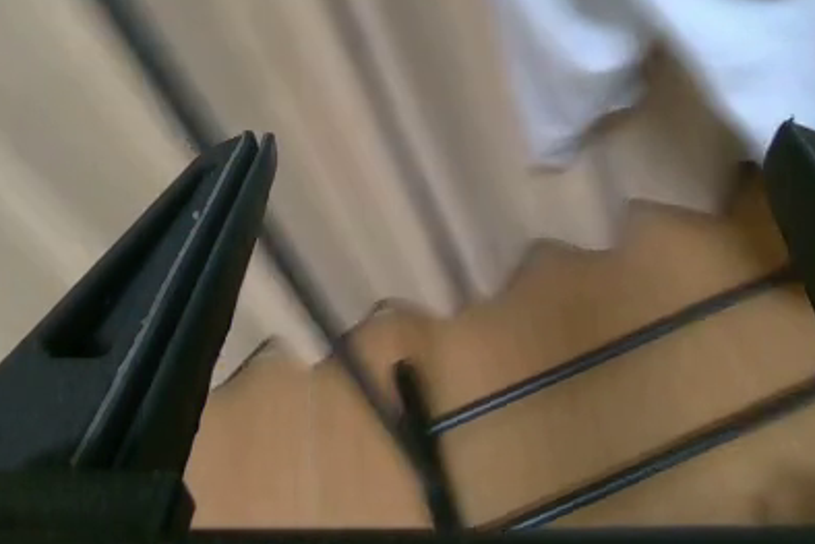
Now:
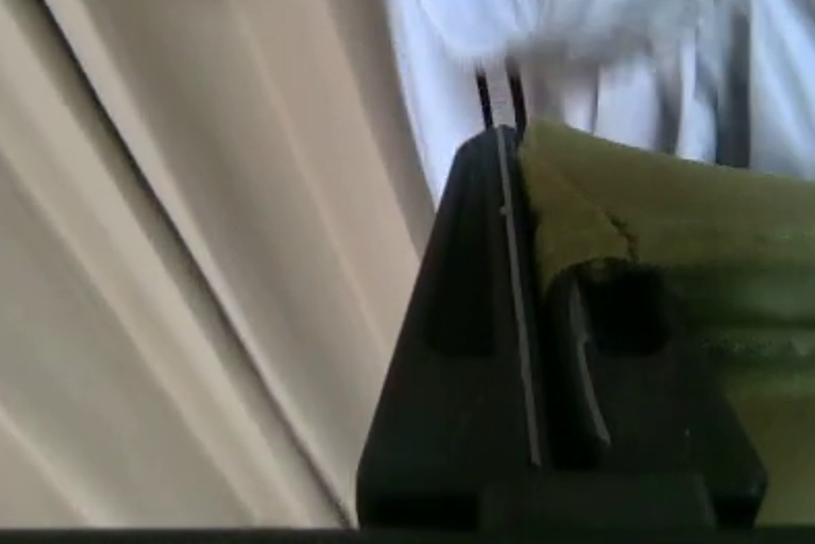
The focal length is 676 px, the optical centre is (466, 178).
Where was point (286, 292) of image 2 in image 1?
[406, 12]
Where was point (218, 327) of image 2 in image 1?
[350, 39]
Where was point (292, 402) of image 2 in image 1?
[417, 131]
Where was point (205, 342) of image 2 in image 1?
[340, 55]
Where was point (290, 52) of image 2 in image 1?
out of view
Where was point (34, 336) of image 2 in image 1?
[185, 65]
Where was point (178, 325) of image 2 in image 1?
[316, 35]
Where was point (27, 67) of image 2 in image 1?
out of view
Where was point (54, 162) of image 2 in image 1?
out of view
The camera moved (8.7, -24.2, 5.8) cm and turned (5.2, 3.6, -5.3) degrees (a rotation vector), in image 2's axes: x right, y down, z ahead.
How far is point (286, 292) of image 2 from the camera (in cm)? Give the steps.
Same point in image 1: (406, 12)
Lens distortion: small
Without the rotation = (406, 12) rotated by (-5.2, -3.6, 5.3) degrees = (377, 68)
Shift in y = 68 - 292 = -224 px
Pixels from centre = 68 - 178 = -110 px
Depth = (focal length * move down - pixels from centre * move ahead) / shift = (676 * (-24.2) - (-110) * 5.8) / (-224) = (-16359.2 - (-638)) / (-224) = -15721.2 / (-224) = 70.2 cm
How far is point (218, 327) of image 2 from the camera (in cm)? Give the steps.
Same point in image 1: (350, 39)
Lens distortion: small
Without the rotation = (350, 39) rotated by (-5.2, -3.6, 5.3) degrees = (318, 89)
Shift in y = 89 - 327 = -238 px
Pixels from centre = 89 - 178 = -89 px
Depth = (focal length * move down - pixels from centre * move ahead) / shift = (676 * (-24.2) - (-89) * 5.8) / (-238) = (-16359.2 - (-516.2)) / (-238) = -15843 / (-238) = 66.6 cm
